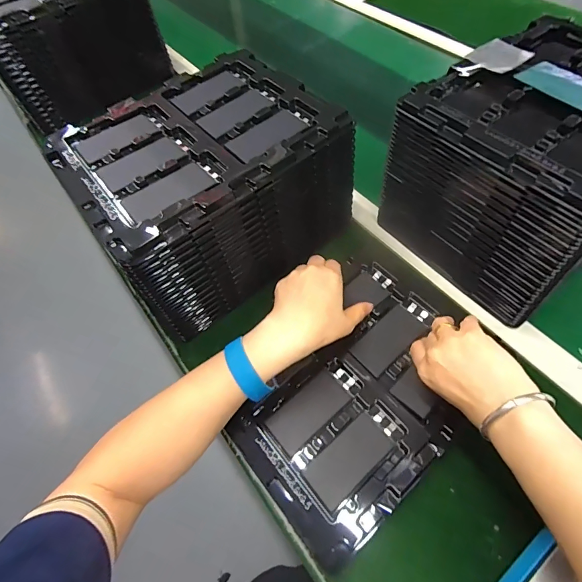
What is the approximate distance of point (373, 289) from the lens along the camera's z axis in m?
0.466

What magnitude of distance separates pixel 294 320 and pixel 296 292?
0.033m

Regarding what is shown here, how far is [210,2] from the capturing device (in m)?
1.347

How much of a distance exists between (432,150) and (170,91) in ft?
1.043

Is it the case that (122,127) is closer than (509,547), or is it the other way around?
(509,547)

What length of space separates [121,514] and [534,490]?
1.027 feet

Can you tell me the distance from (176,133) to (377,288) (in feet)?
0.959

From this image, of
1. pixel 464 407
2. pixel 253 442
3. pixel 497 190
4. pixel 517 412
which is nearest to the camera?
pixel 517 412

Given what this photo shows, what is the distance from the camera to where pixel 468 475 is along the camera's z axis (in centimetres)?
36.7

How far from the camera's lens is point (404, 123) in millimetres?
388

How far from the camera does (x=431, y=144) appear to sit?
0.376 m

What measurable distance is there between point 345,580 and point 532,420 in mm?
209

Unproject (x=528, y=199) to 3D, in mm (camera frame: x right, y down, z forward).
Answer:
(206, -80, 325)

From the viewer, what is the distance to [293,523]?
0.361m

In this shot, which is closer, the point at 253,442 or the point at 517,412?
the point at 517,412

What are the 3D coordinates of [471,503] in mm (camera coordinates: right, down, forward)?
(163, 192, 358)

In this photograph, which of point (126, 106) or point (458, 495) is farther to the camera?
point (126, 106)

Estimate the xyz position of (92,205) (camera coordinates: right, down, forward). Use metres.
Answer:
(-0.188, -0.082, 0.369)

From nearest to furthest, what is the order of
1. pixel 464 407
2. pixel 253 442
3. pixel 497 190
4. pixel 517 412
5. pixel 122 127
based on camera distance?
pixel 517 412 → pixel 464 407 → pixel 497 190 → pixel 253 442 → pixel 122 127

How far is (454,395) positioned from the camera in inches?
12.58

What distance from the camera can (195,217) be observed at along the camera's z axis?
13.86 inches

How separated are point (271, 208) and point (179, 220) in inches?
4.05

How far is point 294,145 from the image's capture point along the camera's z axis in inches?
15.10
